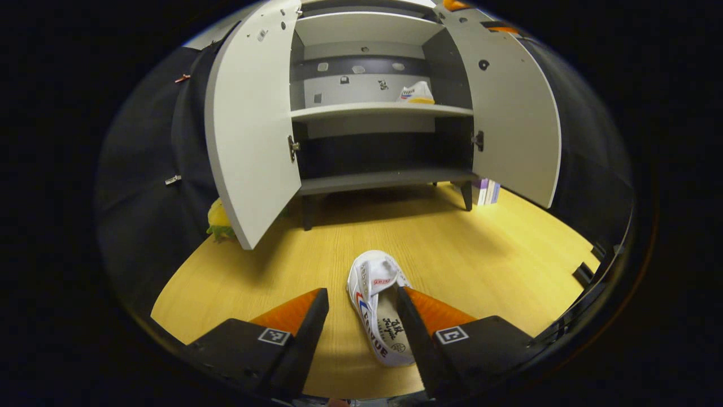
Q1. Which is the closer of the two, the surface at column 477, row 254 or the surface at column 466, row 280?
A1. surface at column 466, row 280

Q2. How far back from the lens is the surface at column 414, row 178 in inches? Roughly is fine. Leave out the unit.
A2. 16

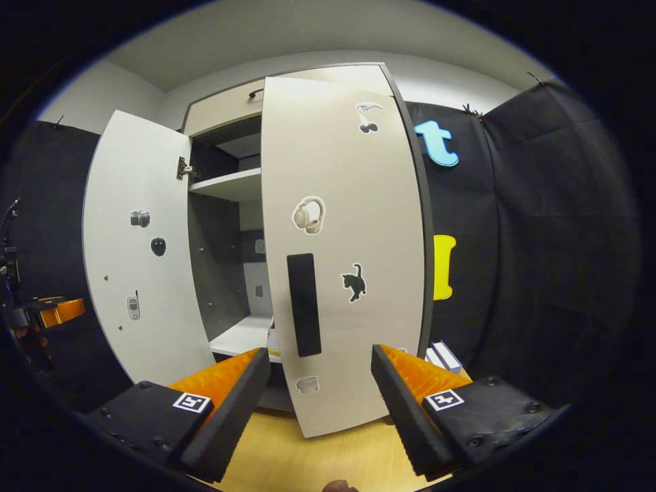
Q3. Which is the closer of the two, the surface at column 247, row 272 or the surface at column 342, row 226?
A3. surface at column 342, row 226

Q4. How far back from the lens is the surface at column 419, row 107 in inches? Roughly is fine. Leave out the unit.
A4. 35

